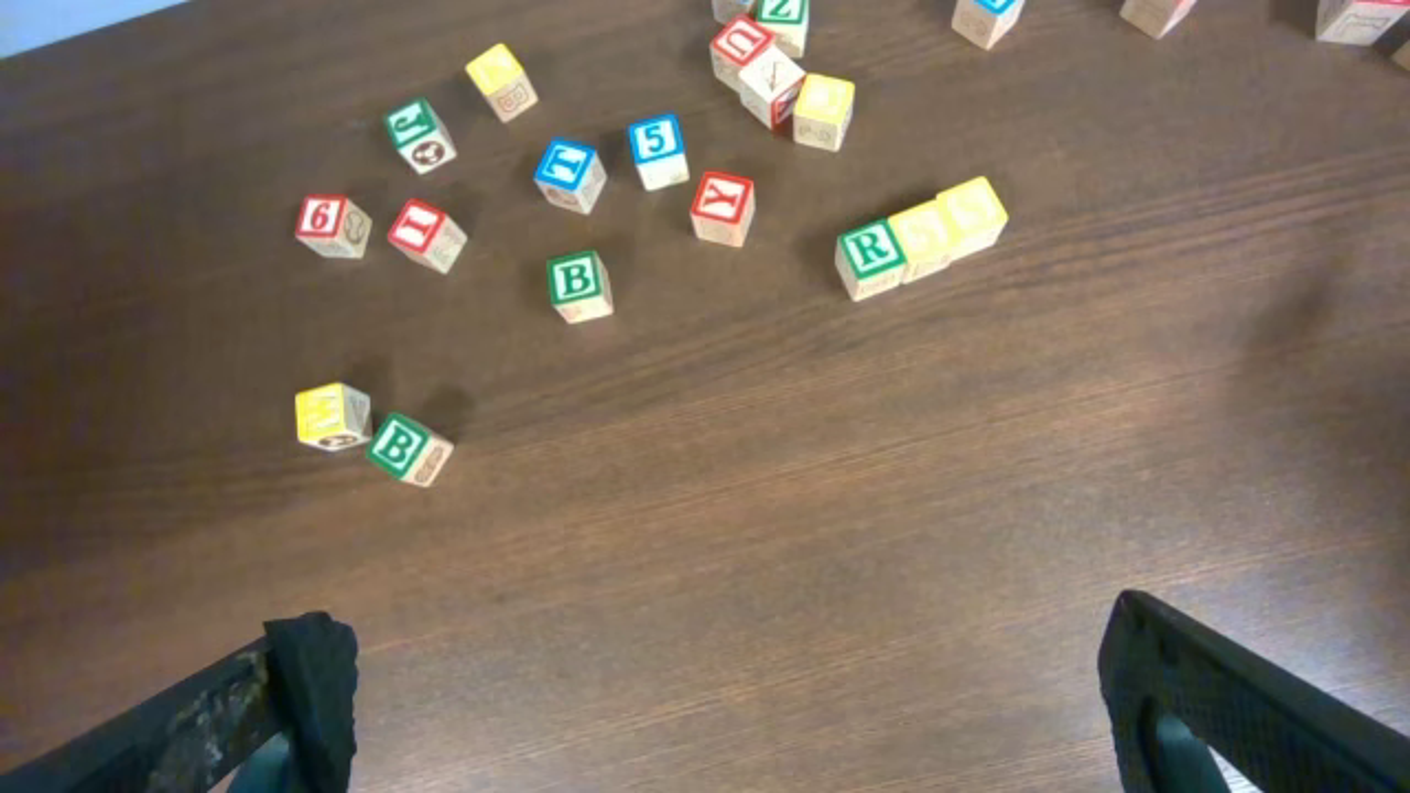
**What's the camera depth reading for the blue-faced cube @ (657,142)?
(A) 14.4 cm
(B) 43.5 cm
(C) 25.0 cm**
(B) 43.5 cm

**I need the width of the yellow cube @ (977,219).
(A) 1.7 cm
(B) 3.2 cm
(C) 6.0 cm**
(B) 3.2 cm

